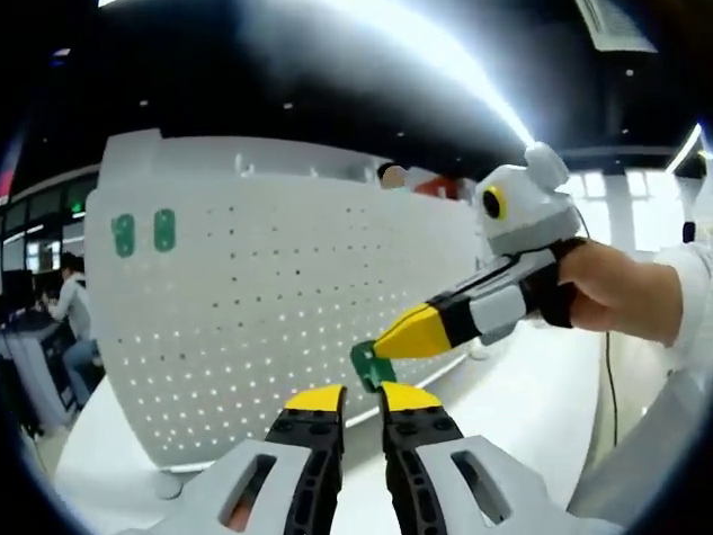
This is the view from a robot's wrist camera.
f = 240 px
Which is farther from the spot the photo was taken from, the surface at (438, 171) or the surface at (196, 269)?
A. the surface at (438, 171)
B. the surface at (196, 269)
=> A. the surface at (438, 171)
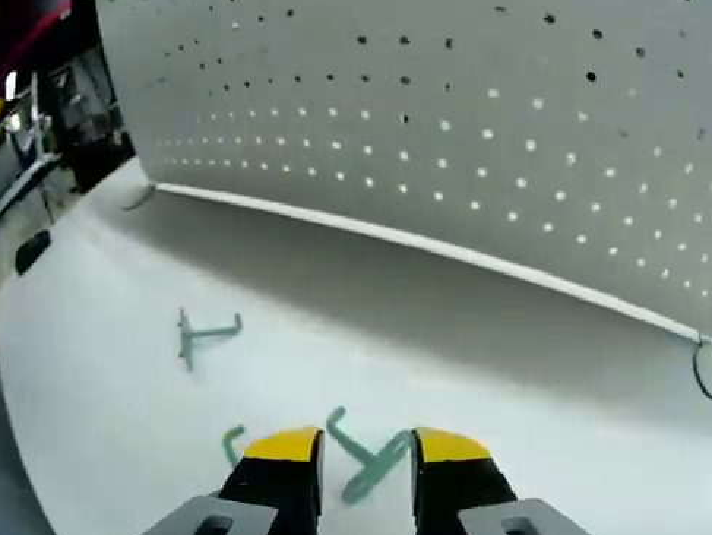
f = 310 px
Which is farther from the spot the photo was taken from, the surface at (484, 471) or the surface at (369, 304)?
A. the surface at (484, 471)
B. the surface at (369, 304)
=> B. the surface at (369, 304)
